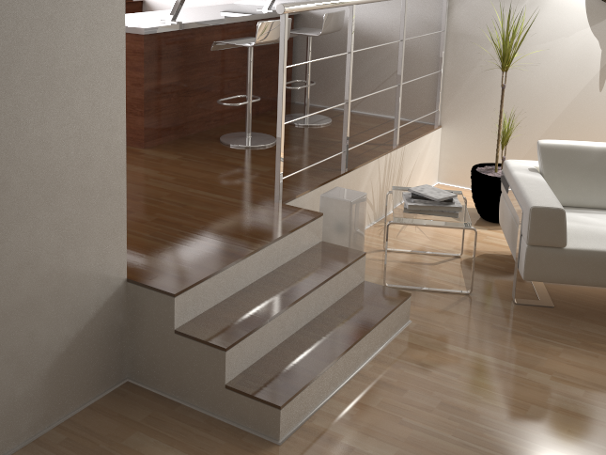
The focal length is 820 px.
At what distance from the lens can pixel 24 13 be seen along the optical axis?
2.60 metres

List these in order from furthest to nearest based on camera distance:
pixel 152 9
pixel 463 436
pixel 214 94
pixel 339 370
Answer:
pixel 152 9 → pixel 214 94 → pixel 339 370 → pixel 463 436

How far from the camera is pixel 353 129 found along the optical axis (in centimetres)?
603

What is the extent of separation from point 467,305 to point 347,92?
1.39 m

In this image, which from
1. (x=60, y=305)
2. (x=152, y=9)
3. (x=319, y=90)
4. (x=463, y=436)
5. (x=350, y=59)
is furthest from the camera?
(x=152, y=9)

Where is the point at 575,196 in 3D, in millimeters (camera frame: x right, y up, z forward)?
(1501, 179, 4693)

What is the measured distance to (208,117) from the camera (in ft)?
19.0

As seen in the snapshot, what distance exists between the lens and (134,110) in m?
5.22

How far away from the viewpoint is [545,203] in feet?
13.6

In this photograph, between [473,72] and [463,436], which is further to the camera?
[473,72]

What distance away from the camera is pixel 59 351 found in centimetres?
314

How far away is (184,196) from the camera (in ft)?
14.4

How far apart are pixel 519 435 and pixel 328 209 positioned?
1566mm

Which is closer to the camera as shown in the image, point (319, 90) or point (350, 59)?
point (350, 59)

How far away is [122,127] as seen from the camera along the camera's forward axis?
10.3 feet

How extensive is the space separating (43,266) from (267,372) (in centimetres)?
98

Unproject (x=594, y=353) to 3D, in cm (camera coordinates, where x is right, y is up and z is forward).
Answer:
(132, -56, 399)

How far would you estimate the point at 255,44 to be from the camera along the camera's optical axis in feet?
16.8

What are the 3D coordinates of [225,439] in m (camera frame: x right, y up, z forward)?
(-0.29, -0.78, 3.20)

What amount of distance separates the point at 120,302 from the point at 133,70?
220 centimetres

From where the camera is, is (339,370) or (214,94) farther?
(214,94)

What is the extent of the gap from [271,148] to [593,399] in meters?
2.58

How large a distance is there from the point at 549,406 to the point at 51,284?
6.70 feet
